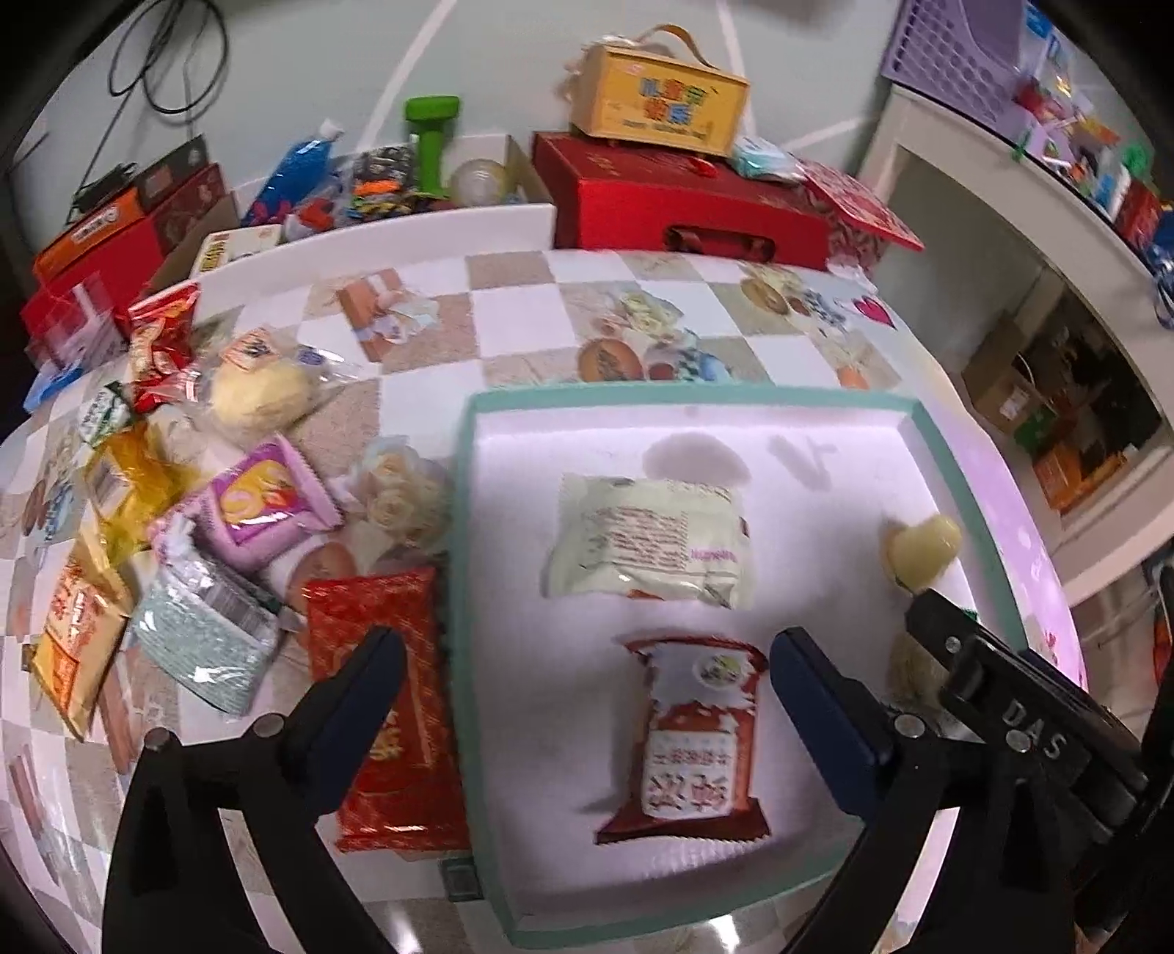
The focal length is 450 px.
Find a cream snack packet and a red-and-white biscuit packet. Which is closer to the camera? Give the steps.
Cream snack packet: pixel (633, 538), depth ≈ 18.5 cm
Red-and-white biscuit packet: pixel (695, 750), depth ≈ 13.6 cm
Depths: 13.6 < 18.5
Answer: red-and-white biscuit packet
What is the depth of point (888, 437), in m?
0.26
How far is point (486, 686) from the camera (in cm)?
16.5
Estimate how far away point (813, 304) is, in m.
0.34
